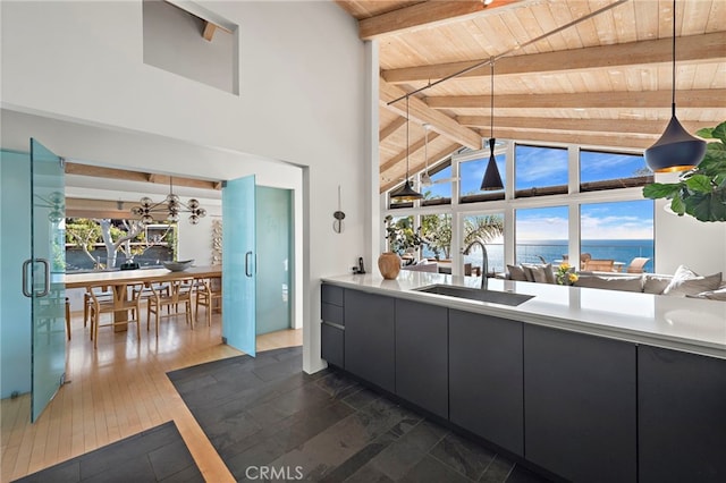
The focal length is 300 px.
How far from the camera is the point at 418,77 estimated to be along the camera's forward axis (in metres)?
4.06

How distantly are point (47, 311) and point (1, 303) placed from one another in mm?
419

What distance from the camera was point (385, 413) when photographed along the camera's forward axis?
2283 mm

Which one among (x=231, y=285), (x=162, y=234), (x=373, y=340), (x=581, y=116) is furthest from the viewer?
(x=162, y=234)

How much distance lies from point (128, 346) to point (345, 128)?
3.79 meters

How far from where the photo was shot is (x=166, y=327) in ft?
15.3

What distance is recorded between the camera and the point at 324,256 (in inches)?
120

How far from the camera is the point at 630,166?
5.79m

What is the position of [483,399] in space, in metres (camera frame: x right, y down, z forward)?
(0.72, 0.95, 1.82)

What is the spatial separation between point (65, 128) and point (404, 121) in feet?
17.4

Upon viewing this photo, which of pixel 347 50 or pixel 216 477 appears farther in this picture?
pixel 347 50

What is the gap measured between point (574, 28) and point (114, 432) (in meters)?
4.94

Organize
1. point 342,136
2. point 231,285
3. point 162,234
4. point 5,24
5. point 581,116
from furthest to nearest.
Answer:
point 162,234, point 581,116, point 231,285, point 342,136, point 5,24

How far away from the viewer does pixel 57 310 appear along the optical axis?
263cm

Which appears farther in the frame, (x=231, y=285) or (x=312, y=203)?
(x=231, y=285)

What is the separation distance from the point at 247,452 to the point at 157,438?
2.23 ft

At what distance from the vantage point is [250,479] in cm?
168

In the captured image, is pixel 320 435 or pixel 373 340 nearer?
pixel 320 435

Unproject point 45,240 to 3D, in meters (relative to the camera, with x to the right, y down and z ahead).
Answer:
(-2.57, 0.00, 2.47)

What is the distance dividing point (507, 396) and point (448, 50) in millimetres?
3598

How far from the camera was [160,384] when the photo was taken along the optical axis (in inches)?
109

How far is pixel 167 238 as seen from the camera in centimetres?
775

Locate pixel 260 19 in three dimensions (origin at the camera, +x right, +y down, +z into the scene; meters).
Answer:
(-0.86, -1.85, 2.54)
